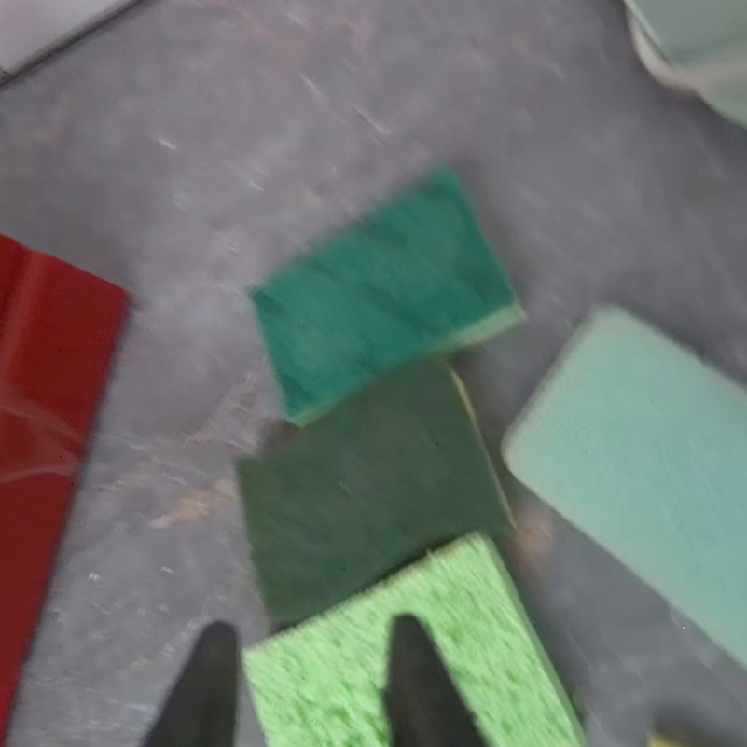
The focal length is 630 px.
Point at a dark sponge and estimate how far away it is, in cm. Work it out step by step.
Pixel: (366, 489)
Edges: (247, 535), (484, 442)
Apparent size = √((484 - 247)² + (535 - 442)²) = 255 px
Physical size ≈ 11.2 cm
Depth = focal length × physical size / apparent size = 630 × 11.2 / 255 = 27.7 cm
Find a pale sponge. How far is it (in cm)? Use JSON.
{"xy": [725, 507], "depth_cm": 20.5}
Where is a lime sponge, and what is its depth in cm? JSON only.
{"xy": [485, 654], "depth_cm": 22.9}
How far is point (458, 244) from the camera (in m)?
0.277
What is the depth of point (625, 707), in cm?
22.5
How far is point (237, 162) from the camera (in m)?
0.370
